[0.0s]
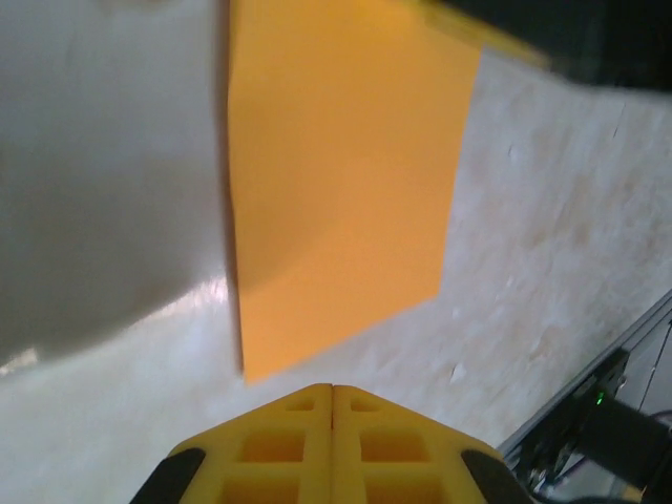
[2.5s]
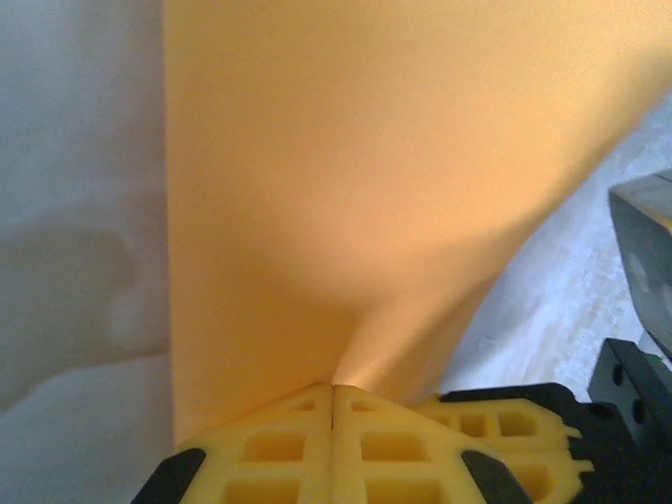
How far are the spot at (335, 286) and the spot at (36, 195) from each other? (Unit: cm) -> 5.0 cm.
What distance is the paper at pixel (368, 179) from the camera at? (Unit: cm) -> 7.6 cm.
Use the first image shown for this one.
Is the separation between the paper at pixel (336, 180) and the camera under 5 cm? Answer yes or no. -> No.
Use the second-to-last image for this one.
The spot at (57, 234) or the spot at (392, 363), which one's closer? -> The spot at (57, 234).
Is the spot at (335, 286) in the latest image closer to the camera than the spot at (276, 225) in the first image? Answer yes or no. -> Yes.
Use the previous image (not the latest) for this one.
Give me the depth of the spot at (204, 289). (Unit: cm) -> 11.3 cm.
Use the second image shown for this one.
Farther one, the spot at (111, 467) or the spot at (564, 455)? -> The spot at (564, 455).
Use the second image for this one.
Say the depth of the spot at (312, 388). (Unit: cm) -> 8.8 cm.
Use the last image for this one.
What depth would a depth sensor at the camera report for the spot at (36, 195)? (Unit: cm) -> 5.3 cm.
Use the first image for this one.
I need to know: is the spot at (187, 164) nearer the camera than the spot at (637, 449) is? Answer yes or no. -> Yes.
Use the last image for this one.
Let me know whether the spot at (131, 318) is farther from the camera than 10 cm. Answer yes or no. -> No.
